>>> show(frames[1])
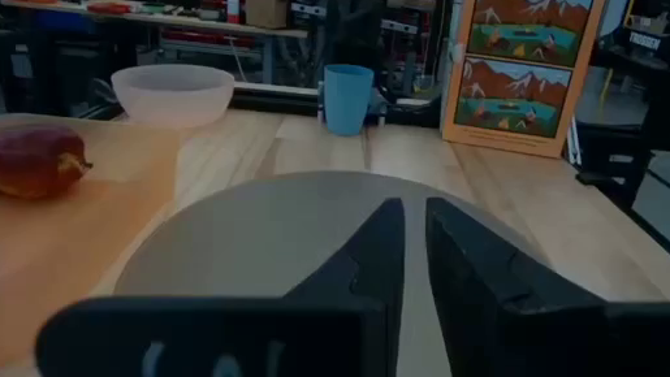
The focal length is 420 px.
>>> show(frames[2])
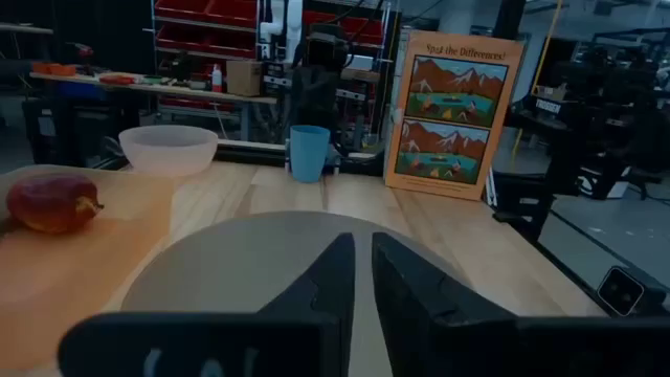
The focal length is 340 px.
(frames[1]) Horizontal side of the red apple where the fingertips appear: right
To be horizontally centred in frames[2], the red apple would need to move right.
